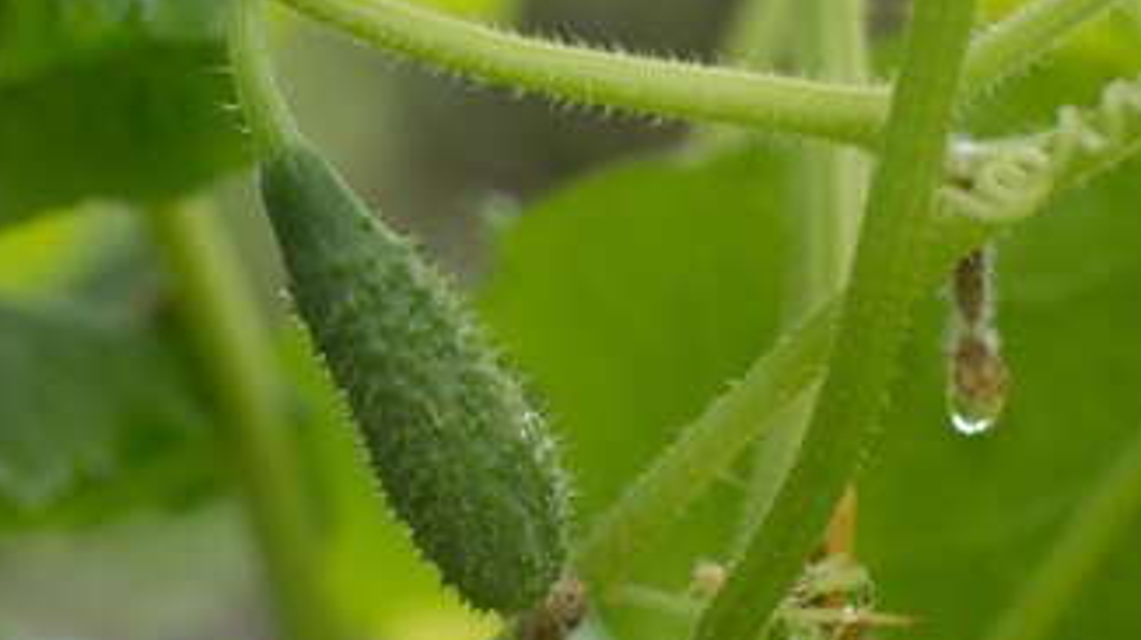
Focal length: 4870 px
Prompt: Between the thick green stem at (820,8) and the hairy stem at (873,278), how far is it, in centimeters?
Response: 10 cm

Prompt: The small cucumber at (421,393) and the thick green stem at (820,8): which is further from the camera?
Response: The thick green stem

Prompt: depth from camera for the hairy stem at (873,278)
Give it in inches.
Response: 19 in

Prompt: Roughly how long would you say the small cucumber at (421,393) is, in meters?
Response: 0.05 m

